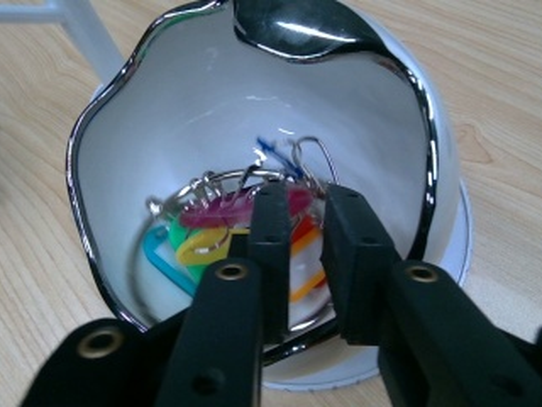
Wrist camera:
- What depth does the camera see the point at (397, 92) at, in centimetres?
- 11 cm.
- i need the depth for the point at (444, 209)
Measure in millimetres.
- 93 mm.
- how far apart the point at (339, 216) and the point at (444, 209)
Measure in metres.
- 0.03 m.
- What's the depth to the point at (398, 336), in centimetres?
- 7 cm.
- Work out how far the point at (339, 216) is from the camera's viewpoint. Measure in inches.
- 4 in.
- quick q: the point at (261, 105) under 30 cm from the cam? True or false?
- True.
